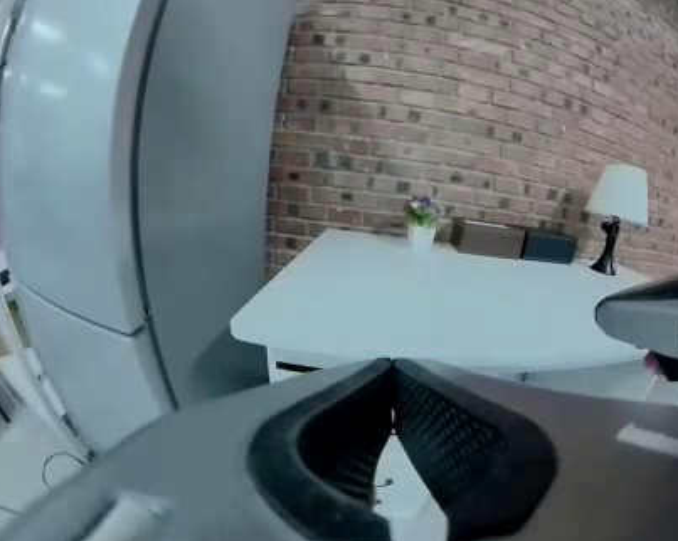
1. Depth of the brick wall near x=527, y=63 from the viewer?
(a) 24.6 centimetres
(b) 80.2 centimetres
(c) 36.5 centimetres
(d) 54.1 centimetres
(d) 54.1 centimetres
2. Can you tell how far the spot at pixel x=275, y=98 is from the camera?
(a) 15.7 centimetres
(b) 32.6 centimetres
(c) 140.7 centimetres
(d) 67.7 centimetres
(d) 67.7 centimetres
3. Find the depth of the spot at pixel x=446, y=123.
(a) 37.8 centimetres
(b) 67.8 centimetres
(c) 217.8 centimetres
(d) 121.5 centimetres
(b) 67.8 centimetres
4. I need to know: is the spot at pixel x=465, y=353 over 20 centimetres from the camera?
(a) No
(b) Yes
(b) Yes
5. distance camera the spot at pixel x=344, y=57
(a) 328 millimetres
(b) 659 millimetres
(b) 659 millimetres
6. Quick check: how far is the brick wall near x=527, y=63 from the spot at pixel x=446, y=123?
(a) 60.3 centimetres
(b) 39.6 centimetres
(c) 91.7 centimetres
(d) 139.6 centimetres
(b) 39.6 centimetres
